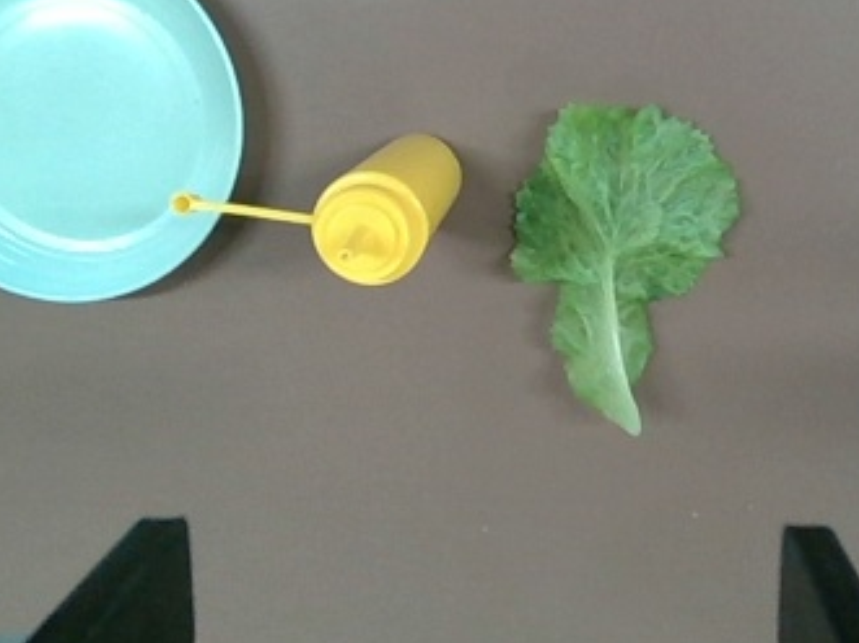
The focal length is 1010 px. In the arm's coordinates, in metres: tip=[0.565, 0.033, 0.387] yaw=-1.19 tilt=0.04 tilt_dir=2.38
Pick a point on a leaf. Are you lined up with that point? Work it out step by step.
Leaf: at (626, 206)
Going straight down, the gripper lands at: (560, 200)
Error right in the picture ≈ 0.035 m
Error up in the picture ≈ -0.001 m
Picture right, in the arm's axes = (cos(yaw), sin(yaw)) = (cos(-1.19), sin(-1.19)) = (0.372, -0.928)
Picture up, in the arm's axes = (-sin(yaw), cos(yaw)) = (0.928, 0.372)
Move = error right × picture right + error up × picture up = 0.035 × (0.372, -0.928) + (-0.001) × (0.928, 0.372) = (0.012, -0.033) m
Target = tip + move = (0.565, 0.033) + (0.012, -0.033) = (0.577, 0.000) m
Length of the move = √(0.012² + (-0.033)²) = 0.035 m
Lined up (within 0.02 m)? 0.035 ≥ 0.02, so no
